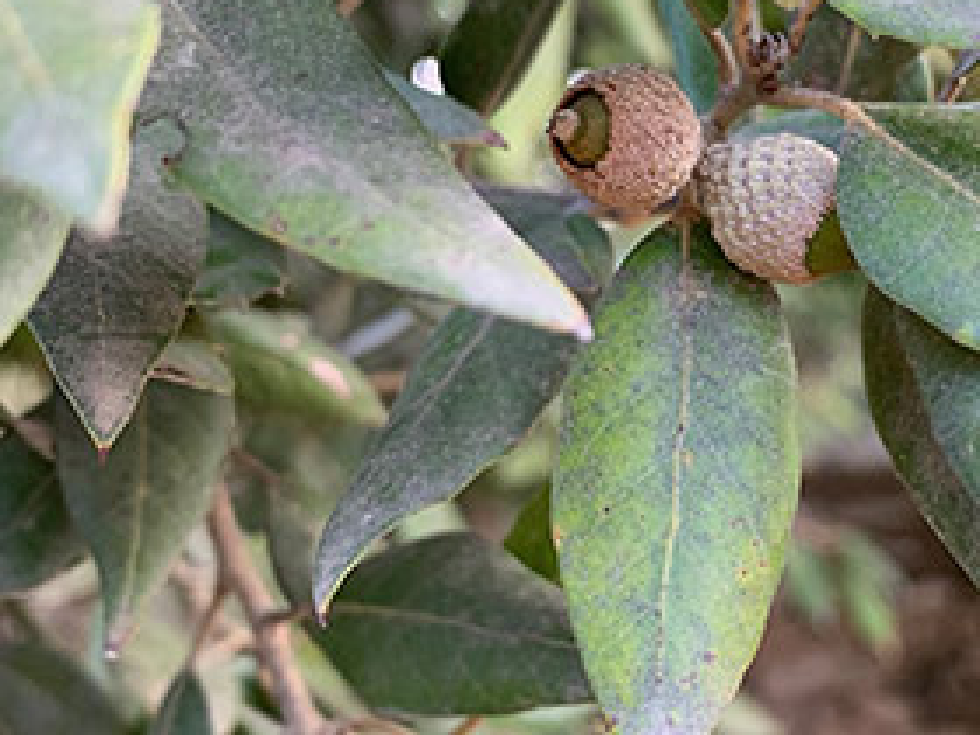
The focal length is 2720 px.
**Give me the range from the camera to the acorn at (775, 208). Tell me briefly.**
The acorn at (775, 208) appears at a camera distance of 21.3 centimeters.

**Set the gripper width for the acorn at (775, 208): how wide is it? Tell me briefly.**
The estimated width of the acorn at (775, 208) is 1.2 centimeters.

